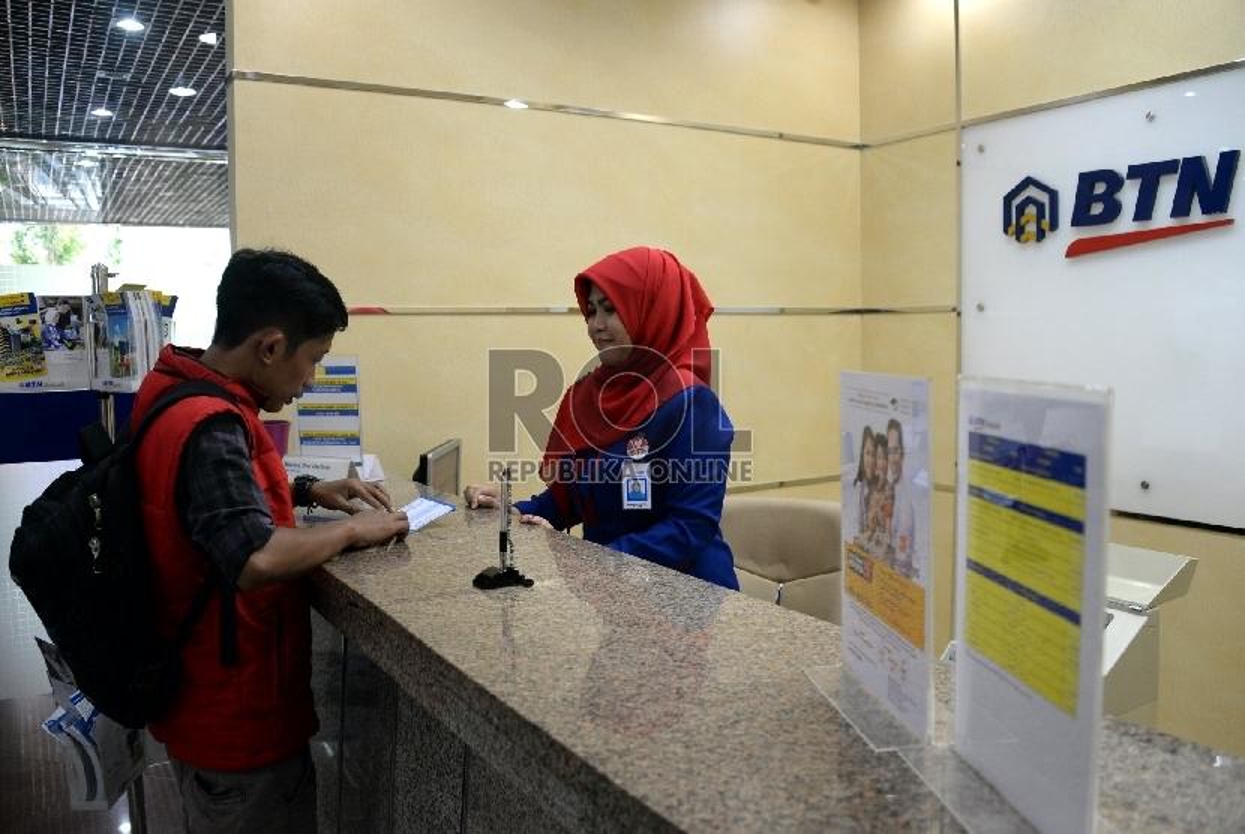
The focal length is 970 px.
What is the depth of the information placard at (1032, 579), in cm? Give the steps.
Edges: (1046, 383), (1041, 833)
Real span: about 37.1 cm
Span in pixels = sqrt((1046 - 1041)^2 + (833 - 383)^2) = 450 px
Distance from the camera = focal length * real span / span in pixels = 970 * 37.1 / 450 = 80.0 cm
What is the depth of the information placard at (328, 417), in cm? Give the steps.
Edges: (327, 356), (331, 457)
Real span: about 26.2 cm
Span in pixels = sqrt((331 - 327)^2 + (457 - 356)^2) = 101 px
Distance from the camera = focal length * real span / span in pixels = 970 * 26.2 / 101 = 251.6 cm
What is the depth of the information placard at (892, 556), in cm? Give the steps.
Edges: (885, 373), (885, 706)
Real span: about 33.8 cm
Span in pixels = 706 - 373 = 333 px
Distance from the camera = focal length * real span / span in pixels = 970 * 33.8 / 333 = 98.5 cm
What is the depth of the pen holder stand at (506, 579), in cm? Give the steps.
Edges: (472, 582), (532, 578)
Real span: about 10.3 cm
Span in pixels = sqrt((532 - 472)^2 + (582 - 578)^2) = 60 px
Distance from the camera = focal length * real span / span in pixels = 970 * 10.3 / 60 = 166.5 cm
